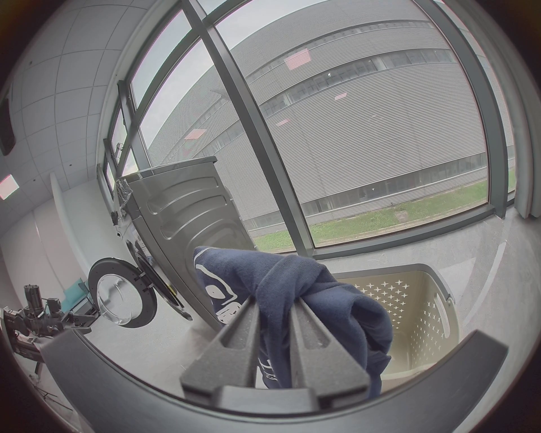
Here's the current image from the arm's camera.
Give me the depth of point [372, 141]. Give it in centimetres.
63.7 centimetres.

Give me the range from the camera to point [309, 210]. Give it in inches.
37.4 inches.

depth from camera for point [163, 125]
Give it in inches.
44.0 inches.

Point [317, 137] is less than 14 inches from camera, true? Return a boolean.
False

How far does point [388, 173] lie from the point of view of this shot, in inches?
26.4 inches.

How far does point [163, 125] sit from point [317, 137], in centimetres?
148.3 centimetres.

